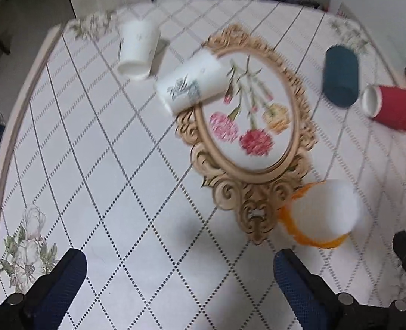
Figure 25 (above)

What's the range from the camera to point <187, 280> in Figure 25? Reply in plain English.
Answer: It's about 252 mm away.
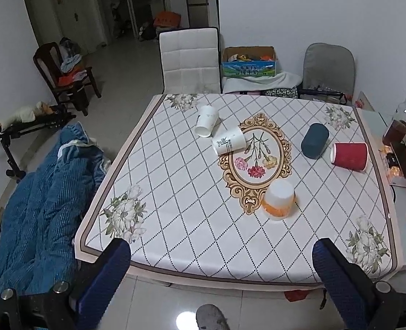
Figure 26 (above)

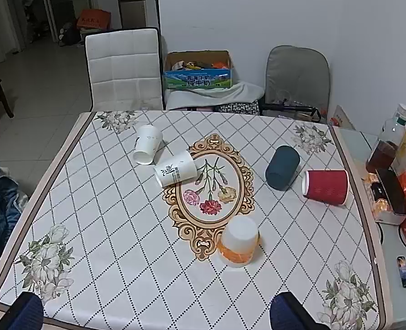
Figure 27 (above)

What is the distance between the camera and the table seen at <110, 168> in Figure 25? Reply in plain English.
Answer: I'd say 300 mm.
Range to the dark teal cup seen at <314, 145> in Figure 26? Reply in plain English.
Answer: Close to 590 mm.
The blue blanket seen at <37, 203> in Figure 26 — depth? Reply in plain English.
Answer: Its depth is about 973 mm.
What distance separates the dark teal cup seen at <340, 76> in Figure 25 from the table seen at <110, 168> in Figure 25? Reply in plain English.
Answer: The distance is about 387 mm.
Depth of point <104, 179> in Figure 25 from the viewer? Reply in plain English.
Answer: Looks like 294 mm.
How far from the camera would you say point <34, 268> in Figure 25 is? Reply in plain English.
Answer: Estimated at 243 mm.
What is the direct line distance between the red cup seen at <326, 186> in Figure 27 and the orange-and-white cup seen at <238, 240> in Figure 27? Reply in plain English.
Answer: It comes to 291 mm.
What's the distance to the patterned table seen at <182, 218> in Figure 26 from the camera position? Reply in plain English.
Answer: Looks like 542 mm.
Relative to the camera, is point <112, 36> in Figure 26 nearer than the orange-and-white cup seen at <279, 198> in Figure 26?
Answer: no
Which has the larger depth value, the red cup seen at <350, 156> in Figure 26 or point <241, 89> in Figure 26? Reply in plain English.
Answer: Point <241, 89> in Figure 26, I'd say.
